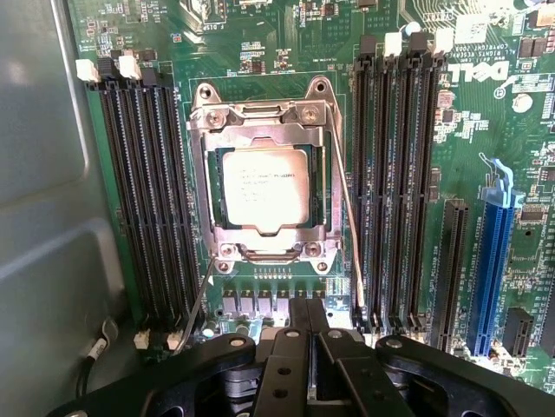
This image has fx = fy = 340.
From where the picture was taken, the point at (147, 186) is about 183 millimeters away.
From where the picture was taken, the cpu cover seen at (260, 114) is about 162 millimeters away.
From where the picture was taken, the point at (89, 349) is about 183 millimeters away.
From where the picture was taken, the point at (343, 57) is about 156 millimeters away.
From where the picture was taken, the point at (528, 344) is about 185 millimeters away.
